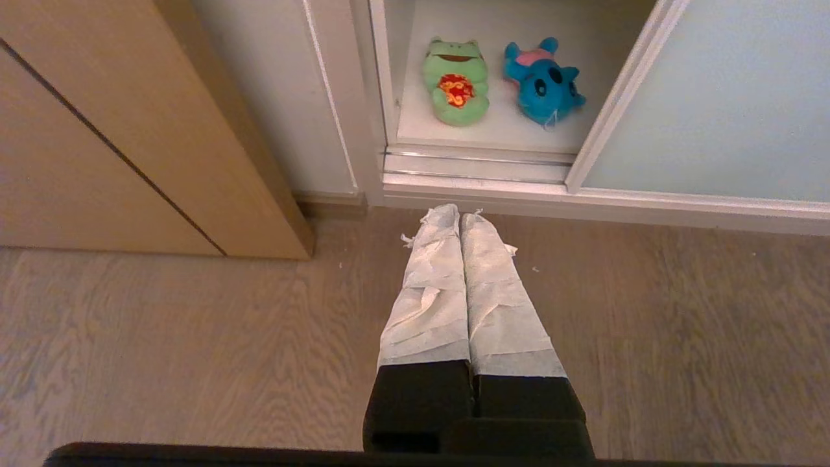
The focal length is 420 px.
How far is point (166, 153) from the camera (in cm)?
47.5
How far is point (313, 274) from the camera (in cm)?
75.8
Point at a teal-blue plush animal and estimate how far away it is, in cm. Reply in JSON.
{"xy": [552, 98], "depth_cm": 73.6}
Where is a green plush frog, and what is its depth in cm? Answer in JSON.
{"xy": [454, 63], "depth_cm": 77.1}
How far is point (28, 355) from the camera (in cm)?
70.8
